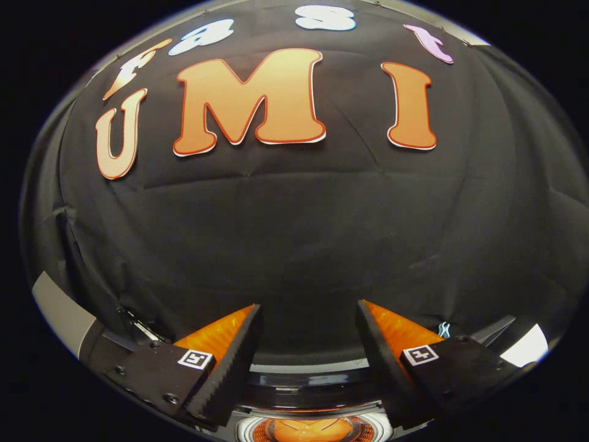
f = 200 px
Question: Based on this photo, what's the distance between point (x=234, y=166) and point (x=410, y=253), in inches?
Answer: Roughly 21.5 in.

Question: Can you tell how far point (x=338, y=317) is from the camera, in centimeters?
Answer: Roughly 57.6 cm.

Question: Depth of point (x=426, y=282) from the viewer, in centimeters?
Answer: Roughly 54.1 cm.

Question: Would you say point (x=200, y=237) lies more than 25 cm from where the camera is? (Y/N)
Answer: Y.

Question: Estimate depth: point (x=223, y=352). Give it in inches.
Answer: Roughly 3.0 in.

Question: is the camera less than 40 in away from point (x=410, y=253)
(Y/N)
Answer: Y.

